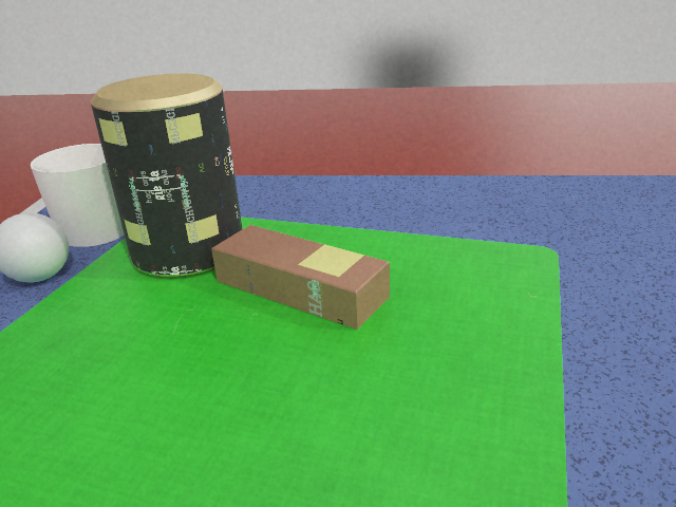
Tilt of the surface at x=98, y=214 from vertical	5°
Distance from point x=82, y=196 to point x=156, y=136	105 mm
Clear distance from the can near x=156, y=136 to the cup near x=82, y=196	22 mm
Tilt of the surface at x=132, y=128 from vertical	0°
